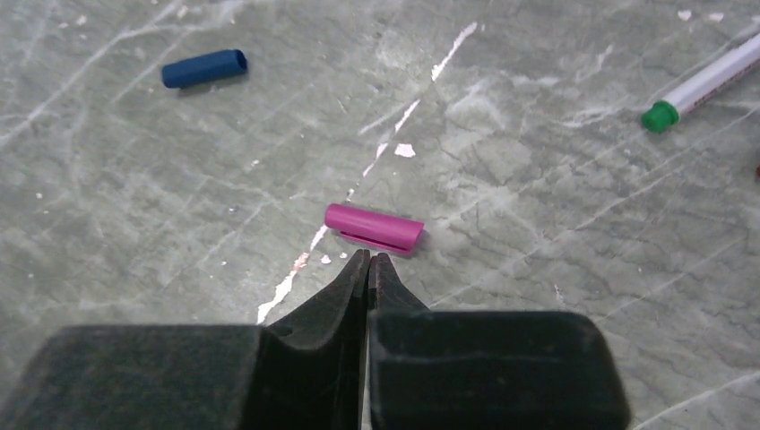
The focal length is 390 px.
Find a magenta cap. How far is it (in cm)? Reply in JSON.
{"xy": [381, 230], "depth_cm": 16.2}
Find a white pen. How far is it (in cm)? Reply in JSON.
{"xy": [729, 67], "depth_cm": 13.8}
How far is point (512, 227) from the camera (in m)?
0.159
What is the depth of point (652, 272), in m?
0.146
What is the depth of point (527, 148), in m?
0.160
